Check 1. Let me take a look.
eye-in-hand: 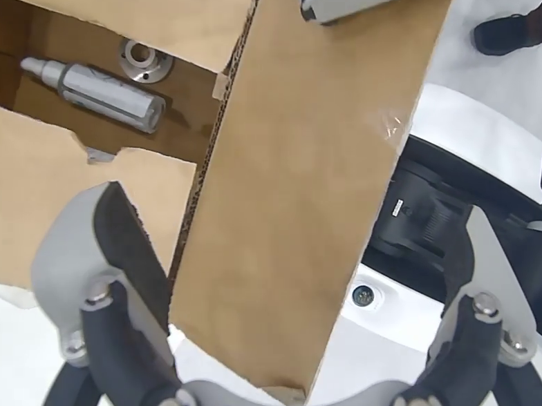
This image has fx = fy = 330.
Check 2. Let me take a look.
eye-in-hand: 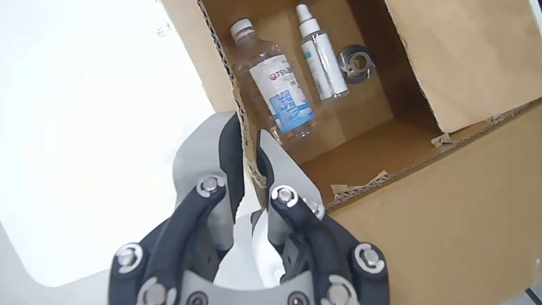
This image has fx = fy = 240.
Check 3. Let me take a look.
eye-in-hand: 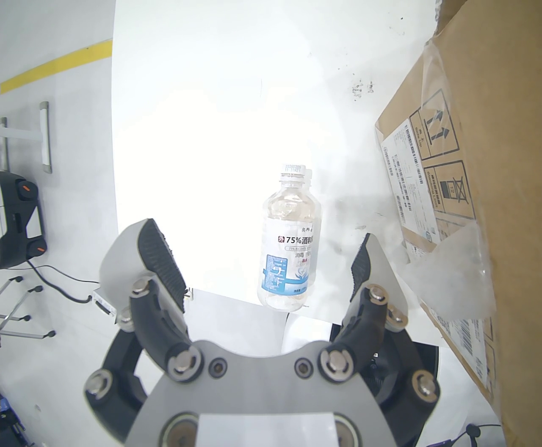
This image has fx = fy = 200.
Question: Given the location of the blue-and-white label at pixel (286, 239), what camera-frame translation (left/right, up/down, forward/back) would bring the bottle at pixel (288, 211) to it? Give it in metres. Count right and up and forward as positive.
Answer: (-0.002, -0.031, -0.001)

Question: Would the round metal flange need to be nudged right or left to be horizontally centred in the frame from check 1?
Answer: right

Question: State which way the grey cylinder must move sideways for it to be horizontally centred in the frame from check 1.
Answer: right

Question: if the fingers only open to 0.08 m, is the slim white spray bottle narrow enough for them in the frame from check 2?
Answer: yep

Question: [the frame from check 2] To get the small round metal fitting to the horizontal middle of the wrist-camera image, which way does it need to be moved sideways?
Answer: left

